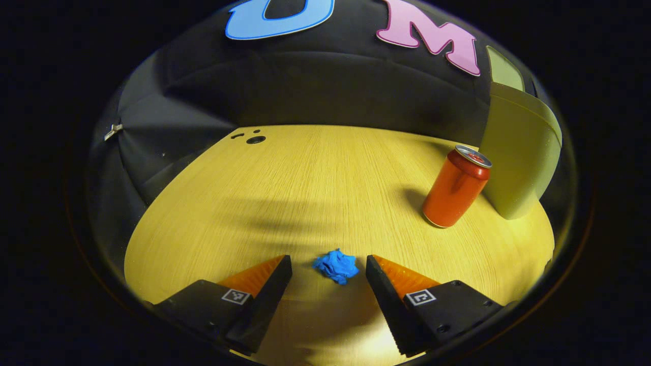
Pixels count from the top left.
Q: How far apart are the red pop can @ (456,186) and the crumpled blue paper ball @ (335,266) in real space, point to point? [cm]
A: Roughly 16.4 centimeters.
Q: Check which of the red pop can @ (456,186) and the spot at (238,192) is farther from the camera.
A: It would be the spot at (238,192).
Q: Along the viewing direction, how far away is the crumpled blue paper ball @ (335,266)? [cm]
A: It's roughly 13.1 centimeters from the lens.
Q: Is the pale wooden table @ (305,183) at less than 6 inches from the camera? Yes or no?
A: No
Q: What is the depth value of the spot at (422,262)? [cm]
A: The camera is 14.1 centimeters from the spot at (422,262).
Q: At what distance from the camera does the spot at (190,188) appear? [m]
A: Roughly 0.226 meters from the viewpoint.
